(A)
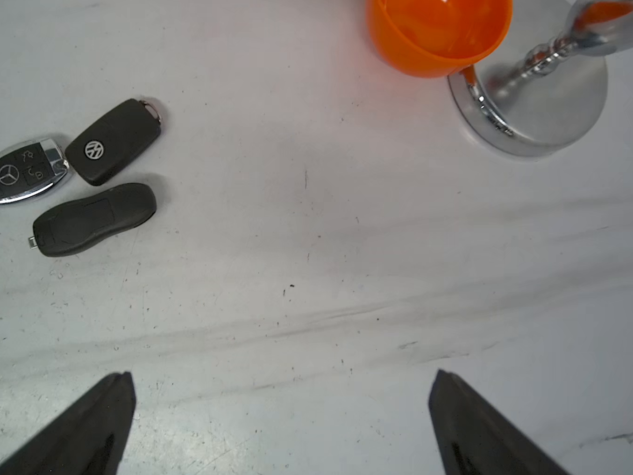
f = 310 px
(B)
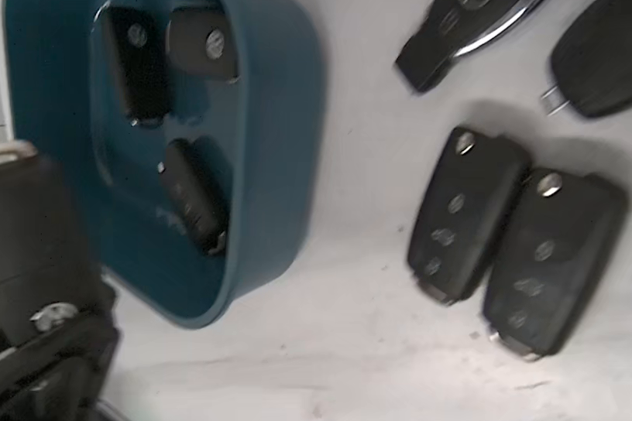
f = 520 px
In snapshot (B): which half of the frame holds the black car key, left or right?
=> right
